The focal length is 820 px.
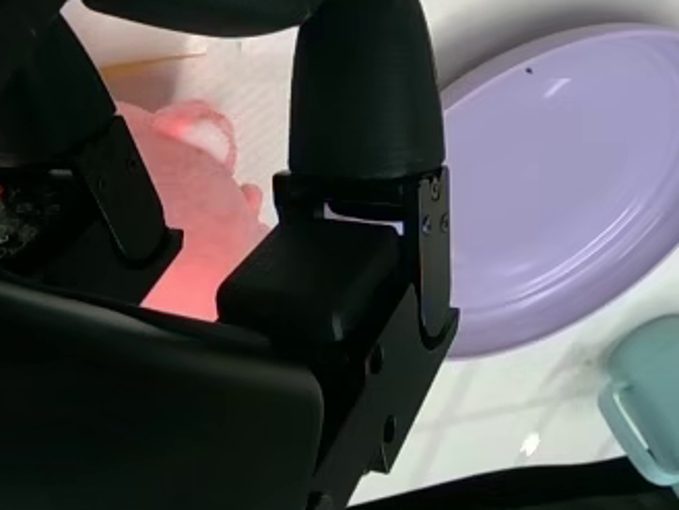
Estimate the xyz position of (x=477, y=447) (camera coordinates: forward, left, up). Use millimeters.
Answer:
(582, -97, -133)

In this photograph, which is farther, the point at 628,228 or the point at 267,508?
the point at 628,228

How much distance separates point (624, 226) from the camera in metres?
0.43

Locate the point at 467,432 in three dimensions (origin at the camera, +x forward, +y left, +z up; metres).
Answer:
(0.560, -0.086, -0.119)

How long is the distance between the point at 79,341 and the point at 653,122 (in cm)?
36.0

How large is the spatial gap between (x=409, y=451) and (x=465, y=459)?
60 millimetres

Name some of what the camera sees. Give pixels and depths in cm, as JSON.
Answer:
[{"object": "plate", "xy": [589, 176], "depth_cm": 39.2}]

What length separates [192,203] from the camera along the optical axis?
234mm

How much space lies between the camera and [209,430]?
7.1cm

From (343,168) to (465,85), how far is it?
0.20 m

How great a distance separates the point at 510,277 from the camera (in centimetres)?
43.1

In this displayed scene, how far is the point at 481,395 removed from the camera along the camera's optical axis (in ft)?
1.73

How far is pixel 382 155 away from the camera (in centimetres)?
11.5

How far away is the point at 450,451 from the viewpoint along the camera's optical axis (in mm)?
573

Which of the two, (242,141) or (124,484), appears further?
(242,141)

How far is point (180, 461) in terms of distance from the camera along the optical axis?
6.9cm

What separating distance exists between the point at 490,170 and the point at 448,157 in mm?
26

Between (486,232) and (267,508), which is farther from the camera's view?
(486,232)
